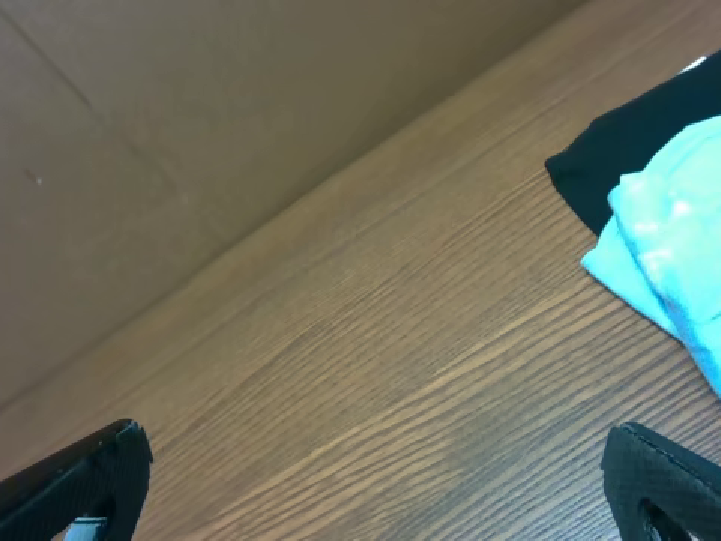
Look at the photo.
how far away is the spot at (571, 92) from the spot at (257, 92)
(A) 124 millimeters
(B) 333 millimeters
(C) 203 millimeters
B
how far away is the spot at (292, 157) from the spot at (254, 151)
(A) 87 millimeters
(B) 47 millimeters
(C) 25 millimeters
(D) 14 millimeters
B
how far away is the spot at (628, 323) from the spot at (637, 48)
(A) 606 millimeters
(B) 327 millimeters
B
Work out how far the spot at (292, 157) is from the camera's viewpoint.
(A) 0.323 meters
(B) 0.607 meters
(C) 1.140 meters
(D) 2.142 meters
B
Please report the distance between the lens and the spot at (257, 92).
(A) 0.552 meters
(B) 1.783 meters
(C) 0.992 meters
A
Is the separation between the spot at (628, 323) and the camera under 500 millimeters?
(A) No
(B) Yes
B
